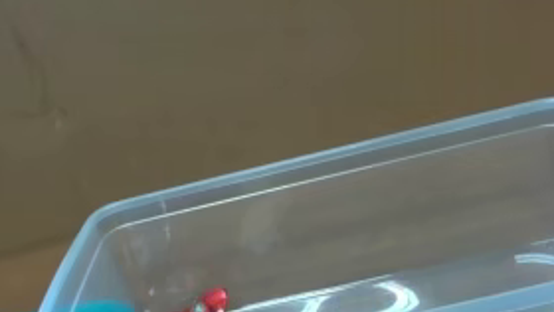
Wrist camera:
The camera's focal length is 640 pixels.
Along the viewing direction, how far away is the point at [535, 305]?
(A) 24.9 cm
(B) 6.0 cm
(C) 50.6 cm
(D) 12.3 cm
A
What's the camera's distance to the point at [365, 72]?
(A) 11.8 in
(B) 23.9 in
B
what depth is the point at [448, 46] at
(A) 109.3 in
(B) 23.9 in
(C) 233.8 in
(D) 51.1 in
B
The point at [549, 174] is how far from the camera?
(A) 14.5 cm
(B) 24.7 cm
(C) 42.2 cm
C
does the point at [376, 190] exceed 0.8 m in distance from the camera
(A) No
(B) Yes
A
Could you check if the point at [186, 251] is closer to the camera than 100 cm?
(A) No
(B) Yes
B
